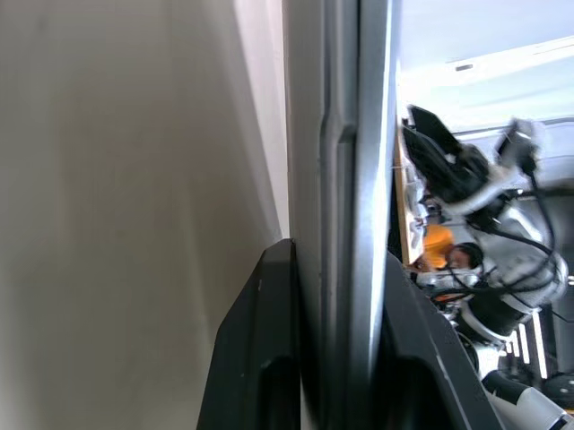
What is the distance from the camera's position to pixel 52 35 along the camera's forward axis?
0.109 m

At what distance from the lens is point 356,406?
2.40 inches

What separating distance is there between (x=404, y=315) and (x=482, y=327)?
19.15 inches

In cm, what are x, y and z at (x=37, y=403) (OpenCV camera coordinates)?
(-6.3, 4.8, 8.7)

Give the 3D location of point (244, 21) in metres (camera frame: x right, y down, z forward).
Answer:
(-0.030, -0.132, 0.240)

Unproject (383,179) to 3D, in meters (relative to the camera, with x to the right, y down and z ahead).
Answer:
(0.015, -0.005, 0.057)

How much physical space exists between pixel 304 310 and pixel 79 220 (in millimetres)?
79

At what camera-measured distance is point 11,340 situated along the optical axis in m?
0.085

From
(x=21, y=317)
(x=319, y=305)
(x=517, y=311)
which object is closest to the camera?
(x=319, y=305)

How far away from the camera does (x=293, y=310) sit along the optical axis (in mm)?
64

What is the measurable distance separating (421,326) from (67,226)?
0.098m

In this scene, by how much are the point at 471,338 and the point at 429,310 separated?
1.606 ft

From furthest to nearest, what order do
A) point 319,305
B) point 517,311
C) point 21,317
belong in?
point 517,311 → point 21,317 → point 319,305

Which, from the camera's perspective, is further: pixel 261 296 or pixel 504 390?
pixel 504 390

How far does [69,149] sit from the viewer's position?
0.108m

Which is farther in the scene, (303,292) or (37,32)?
(37,32)

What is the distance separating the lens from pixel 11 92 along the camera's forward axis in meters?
0.095

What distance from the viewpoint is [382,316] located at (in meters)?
0.064

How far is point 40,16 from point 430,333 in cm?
13.7

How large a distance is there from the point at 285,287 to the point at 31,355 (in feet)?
0.232

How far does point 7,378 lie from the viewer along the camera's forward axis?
8.3 centimetres

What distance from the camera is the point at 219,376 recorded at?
0.188 ft

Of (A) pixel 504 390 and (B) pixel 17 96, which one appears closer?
(B) pixel 17 96
